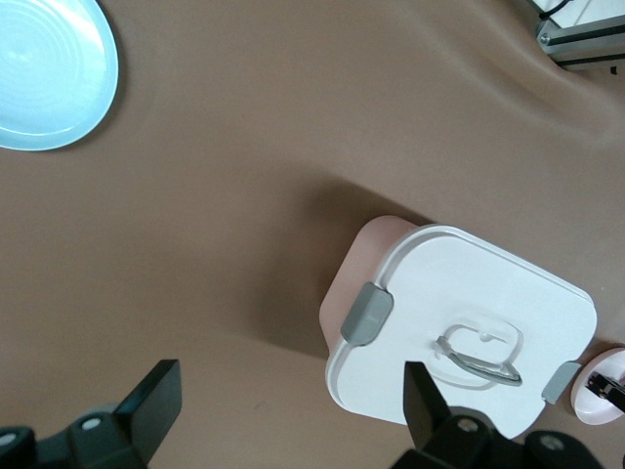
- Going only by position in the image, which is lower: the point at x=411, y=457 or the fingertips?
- The point at x=411, y=457 is lower in the image.
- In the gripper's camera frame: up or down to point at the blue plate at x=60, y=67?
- It has to go up to point at the blue plate.
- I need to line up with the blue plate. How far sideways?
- Best guess: 24.7 centimetres to the left.
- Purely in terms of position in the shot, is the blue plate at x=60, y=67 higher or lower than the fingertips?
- The blue plate at x=60, y=67 is higher in the shot.
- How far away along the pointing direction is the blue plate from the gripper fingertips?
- 23.3 centimetres or so.
